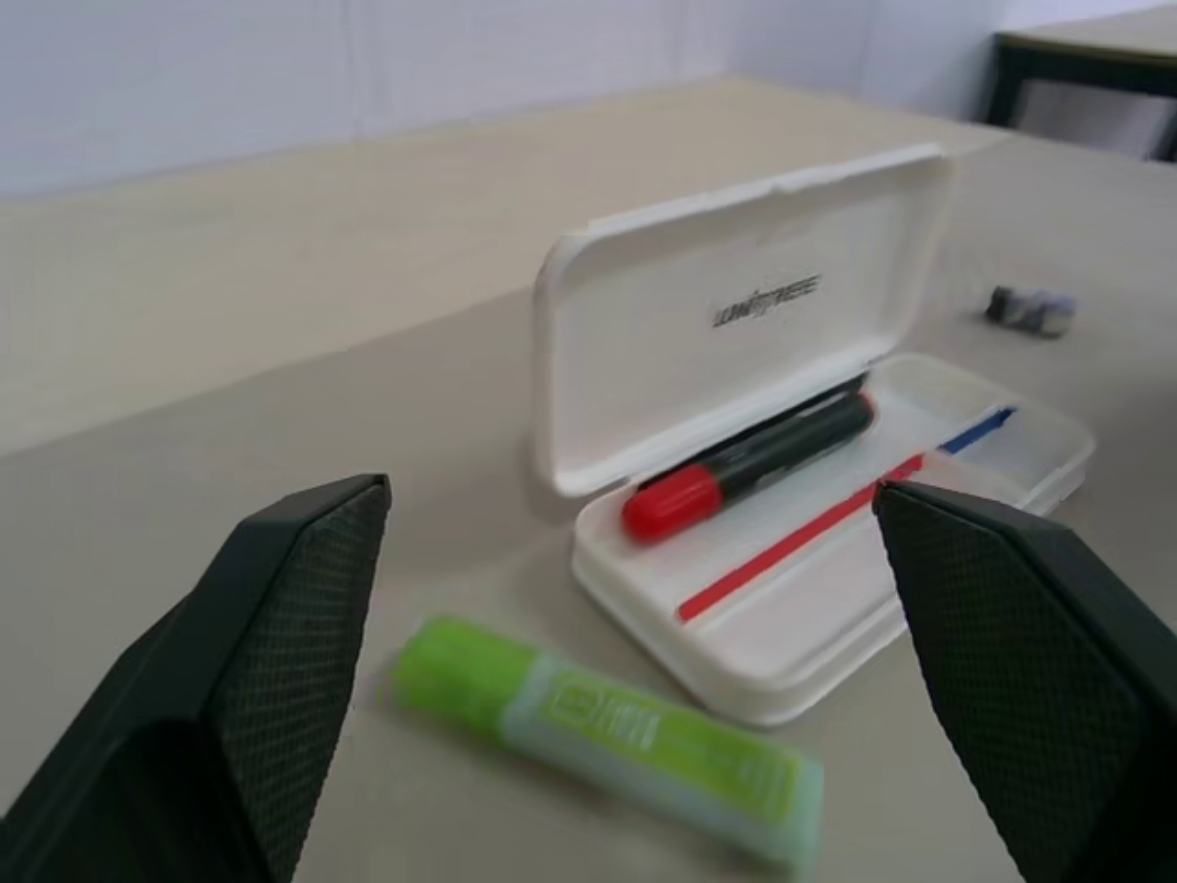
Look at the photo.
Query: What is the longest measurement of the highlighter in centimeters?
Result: 10.8
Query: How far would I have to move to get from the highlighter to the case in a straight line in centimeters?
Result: 13.0
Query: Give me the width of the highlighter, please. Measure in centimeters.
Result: 2.3
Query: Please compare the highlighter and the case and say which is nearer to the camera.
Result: highlighter
